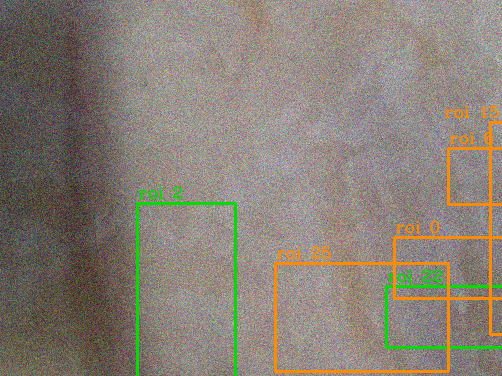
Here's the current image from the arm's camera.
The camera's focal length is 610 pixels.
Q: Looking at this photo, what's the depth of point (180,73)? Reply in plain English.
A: Depth: 19.5 cm.
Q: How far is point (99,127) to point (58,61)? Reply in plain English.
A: Straight line: 2.5 cm.
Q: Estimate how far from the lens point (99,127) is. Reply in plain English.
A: I'd estimate 18.3 cm.
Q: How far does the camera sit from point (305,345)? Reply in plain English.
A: Approximately 19.1 cm.
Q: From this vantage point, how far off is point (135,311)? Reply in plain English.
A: I'd say 17.5 cm.
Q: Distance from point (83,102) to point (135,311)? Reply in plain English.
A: Around 6.5 cm.
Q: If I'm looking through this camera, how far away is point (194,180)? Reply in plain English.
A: The camera is 18.9 cm from point (194,180).
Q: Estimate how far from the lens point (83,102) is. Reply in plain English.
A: That's 18.2 cm.
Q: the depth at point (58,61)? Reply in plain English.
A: Somewhere near 18.2 cm.
